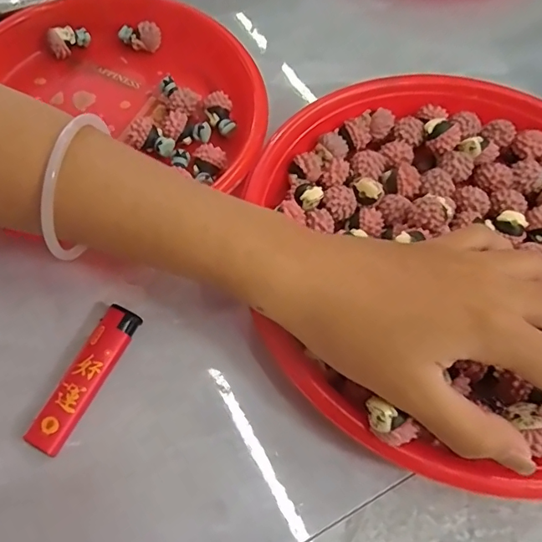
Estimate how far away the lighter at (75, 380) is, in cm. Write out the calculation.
Opposite edges: (127, 309), (37, 448)
True size: about 8.4 cm
Size in pixels = sqrt((127 - 37)^2 + (448 - 309)^2) = 166 px
Focal length: about 490 px
Depth = focal length * true size / size in pixels = 490 * 8.4 / 166 = 24.8 cm
